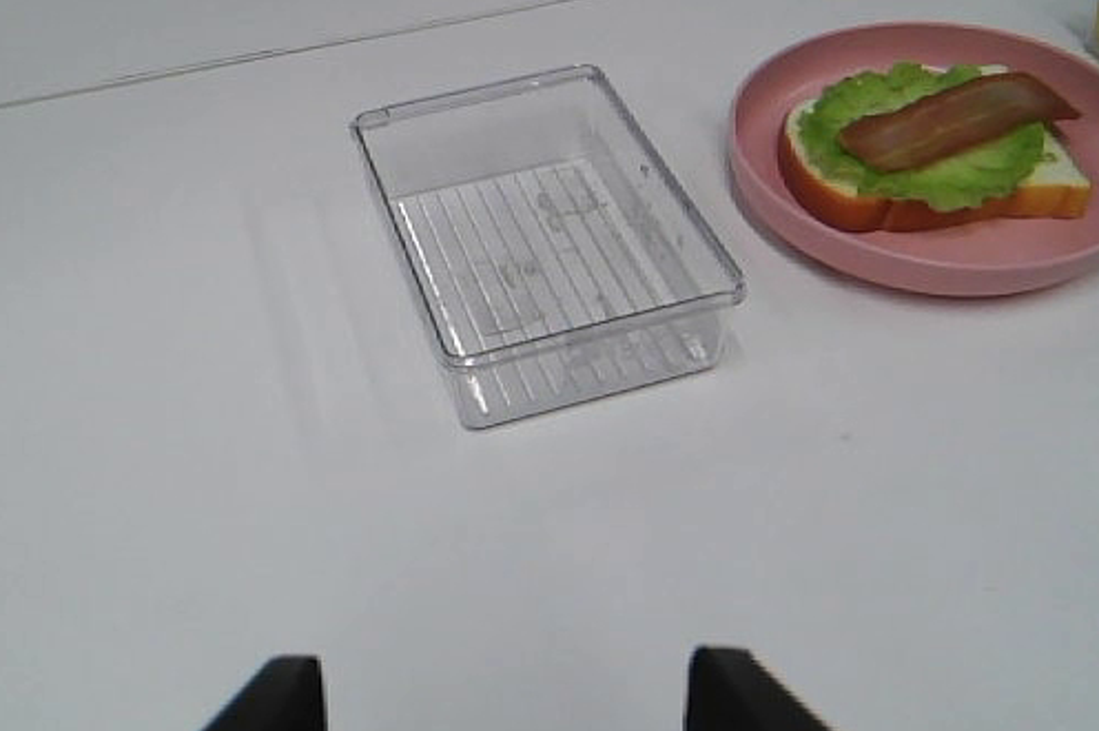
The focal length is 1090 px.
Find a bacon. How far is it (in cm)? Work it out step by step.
Pixel: (969, 114)
Edge pixels: (849, 152), (1050, 91)
Size in pixels = √((1050 - 849)² + (152 - 91)²) = 210 px
Real size ≈ 10.8 cm
Depth = focal length × real size / size in pixels = 1090 × 10.8 / 210 = 56.1 cm
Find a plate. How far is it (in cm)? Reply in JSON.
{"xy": [982, 258], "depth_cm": 52.6}
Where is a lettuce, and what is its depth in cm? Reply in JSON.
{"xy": [987, 169], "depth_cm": 53.6}
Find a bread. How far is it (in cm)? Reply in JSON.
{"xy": [1058, 189], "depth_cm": 53.0}
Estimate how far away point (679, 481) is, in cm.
45.3
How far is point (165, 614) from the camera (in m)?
0.422
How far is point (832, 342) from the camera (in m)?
0.503
